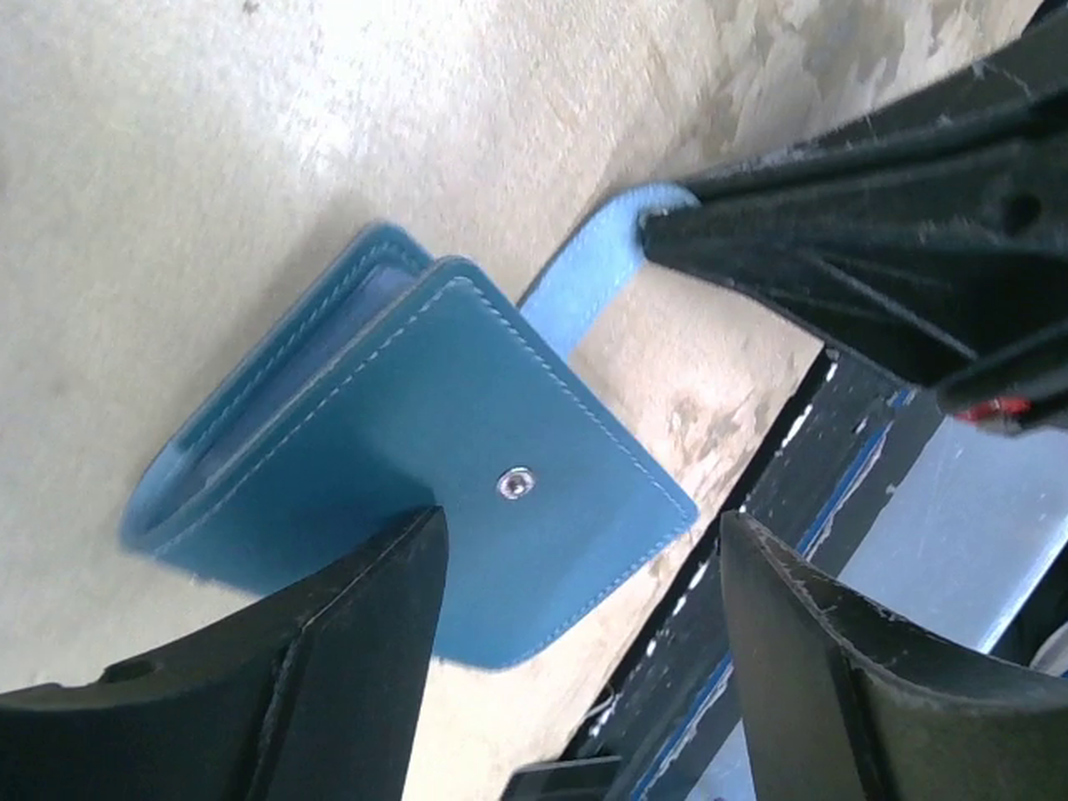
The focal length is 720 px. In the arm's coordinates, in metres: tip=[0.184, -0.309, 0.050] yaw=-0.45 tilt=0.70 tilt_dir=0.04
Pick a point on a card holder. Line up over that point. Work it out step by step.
Card holder: at (403, 404)
Going straight down, the gripper lands at: (540, 487)
Offset right in the picture: about -0.026 m
Offset up in the picture: about 0.029 m
Picture right, in the arm's axes = (cos(yaw), sin(yaw)) = (cos(-0.45), sin(-0.45)) = (0.900, -0.435)
Picture up, in the arm's axes = (-sin(yaw), cos(yaw)) = (0.435, 0.900)
Move = offset right * picture right + offset up * picture up = -0.026 * (0.900, -0.435) + 0.029 * (0.435, 0.900) = (-0.011, 0.037) m
Target = tip + move = (0.184, -0.309) + (-0.011, 0.037) = (0.173, -0.272) m
Length of the move = sqrt((-0.011)^2 + 0.037^2) = 0.039 m
Already lined up (within 0.02 m)? 0.039 >= 0.02, so no
